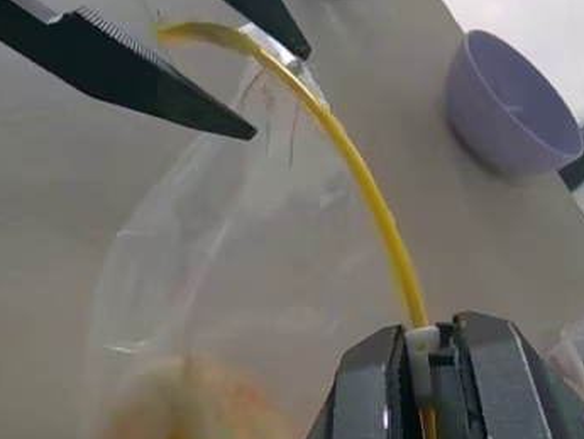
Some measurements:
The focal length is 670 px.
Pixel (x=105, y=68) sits 7.1 inches from the camera.
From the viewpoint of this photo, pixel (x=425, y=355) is 3.4 inches away.
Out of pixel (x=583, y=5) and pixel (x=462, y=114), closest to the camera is pixel (x=462, y=114).
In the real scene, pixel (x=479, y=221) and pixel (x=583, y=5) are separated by 20.6 inches, point to point.
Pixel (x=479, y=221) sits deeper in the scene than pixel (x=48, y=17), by 12.1 inches.
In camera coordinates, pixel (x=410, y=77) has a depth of 22.8 inches.
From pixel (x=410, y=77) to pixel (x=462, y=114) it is 2.5 inches.
